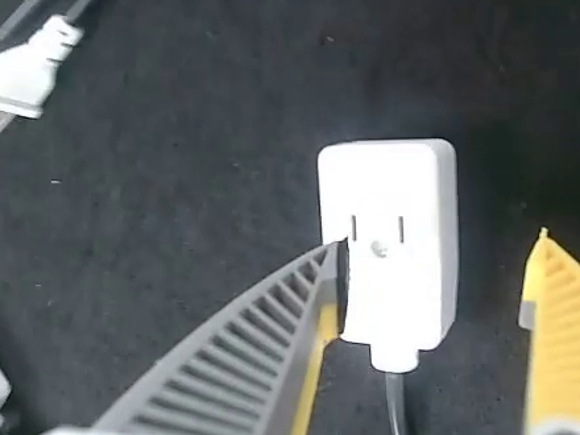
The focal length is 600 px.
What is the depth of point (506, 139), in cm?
15.3
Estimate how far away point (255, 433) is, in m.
0.08
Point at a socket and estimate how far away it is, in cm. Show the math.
Position in the image: (389, 240)
Edge pixels: (386, 142), (394, 372)
Size in pixels = sqrt((394 - 386)^2 + (372 - 142)^2) = 230 px
Physical size ≈ 5.7 cm
Distance = focal length * physical size / size in pixels = 600 * 5.7 / 230 = 14.9 cm
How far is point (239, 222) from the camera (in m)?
0.19
